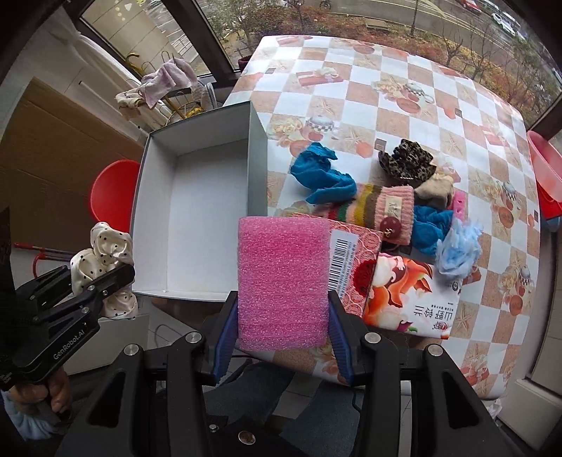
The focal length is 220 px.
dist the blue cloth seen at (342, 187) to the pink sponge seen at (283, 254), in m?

0.197 metres

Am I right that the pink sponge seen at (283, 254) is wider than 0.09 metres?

no

